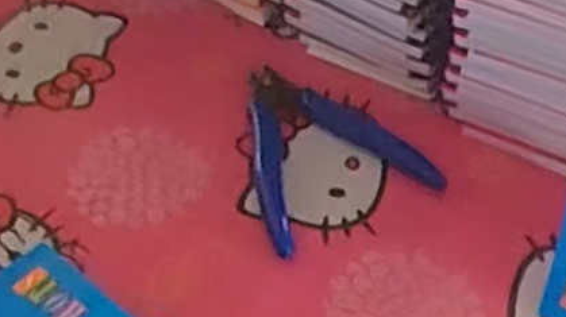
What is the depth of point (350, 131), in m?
0.465
